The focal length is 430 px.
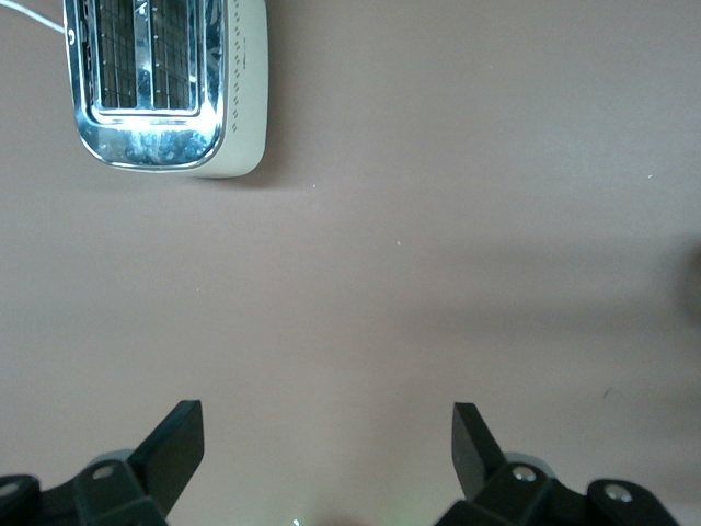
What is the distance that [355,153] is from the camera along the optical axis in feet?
1.863

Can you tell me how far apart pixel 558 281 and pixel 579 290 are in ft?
0.111

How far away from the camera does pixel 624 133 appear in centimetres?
54.5

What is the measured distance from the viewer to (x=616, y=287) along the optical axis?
0.579 meters

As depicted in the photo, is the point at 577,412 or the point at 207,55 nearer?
the point at 207,55

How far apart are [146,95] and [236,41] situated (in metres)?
0.104

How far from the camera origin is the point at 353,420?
2.079ft

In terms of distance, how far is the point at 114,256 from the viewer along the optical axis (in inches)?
24.07

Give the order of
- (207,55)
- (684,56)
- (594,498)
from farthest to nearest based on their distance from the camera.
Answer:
1. (684,56)
2. (207,55)
3. (594,498)

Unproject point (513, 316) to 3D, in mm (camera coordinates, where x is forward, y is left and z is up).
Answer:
(594, -223, -68)

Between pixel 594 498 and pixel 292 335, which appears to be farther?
pixel 292 335

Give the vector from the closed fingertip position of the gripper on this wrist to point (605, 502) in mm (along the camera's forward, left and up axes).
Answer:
(-70, -67, 10)

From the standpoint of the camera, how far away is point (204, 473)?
664mm

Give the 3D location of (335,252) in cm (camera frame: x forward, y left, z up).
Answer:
(59.3, 2.5, 2.1)

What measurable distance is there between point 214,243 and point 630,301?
23.06 inches

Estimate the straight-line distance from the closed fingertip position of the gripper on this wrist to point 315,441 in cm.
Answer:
52.1

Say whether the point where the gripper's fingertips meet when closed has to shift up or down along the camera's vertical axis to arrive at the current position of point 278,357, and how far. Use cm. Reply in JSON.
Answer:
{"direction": "down", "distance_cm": 7.0}

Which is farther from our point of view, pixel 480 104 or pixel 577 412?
pixel 577 412

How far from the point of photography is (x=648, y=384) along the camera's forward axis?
600 millimetres

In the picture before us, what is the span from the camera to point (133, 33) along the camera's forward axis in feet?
1.432

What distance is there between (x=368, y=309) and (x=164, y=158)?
1.068ft

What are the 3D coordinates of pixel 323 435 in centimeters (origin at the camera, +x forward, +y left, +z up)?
(64.1, 4.6, -25.4)

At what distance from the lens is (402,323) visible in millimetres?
605

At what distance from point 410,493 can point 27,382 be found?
616 mm

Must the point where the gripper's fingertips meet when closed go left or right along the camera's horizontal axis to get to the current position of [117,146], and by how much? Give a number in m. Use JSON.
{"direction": "left", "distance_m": 0.226}

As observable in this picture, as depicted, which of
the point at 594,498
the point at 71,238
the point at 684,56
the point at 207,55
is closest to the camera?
the point at 594,498

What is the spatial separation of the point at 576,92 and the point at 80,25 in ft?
1.866
